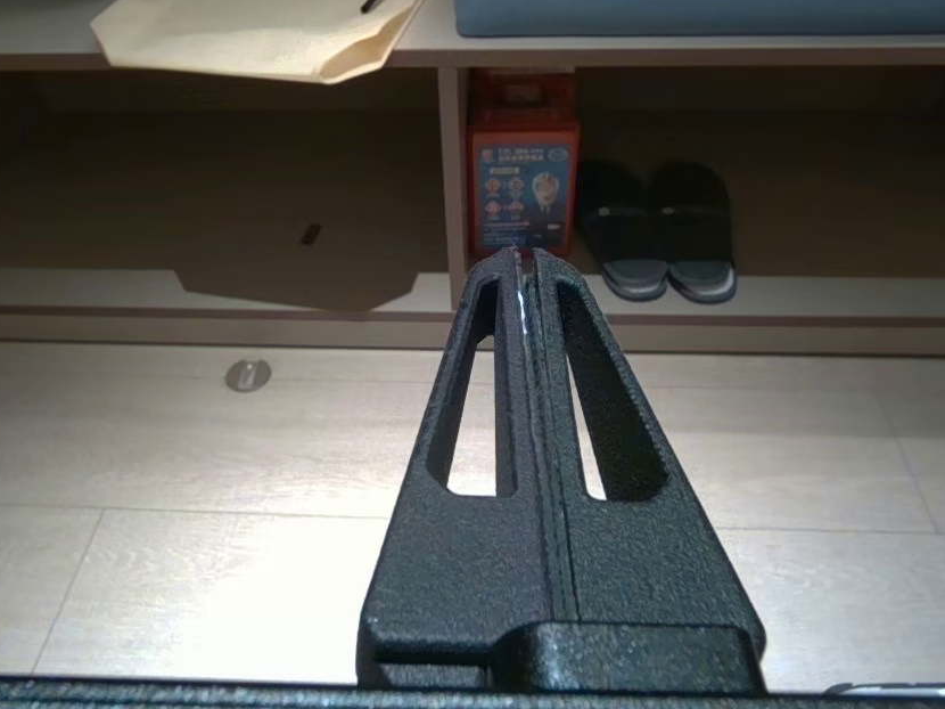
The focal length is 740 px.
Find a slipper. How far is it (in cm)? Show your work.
Position in the image: (616, 214)
Endpoints: (586, 239), (653, 221)
Apparent size = √((653 − 586)² + (239 − 221)²) = 69 px
Real size ≈ 9.6 cm
Distance from the camera = focal length × real size ÷ apparent size = 740 × 9.6 ÷ 69 = 103.0 cm
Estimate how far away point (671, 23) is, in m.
0.71
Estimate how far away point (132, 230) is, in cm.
109.0
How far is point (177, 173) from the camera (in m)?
1.19
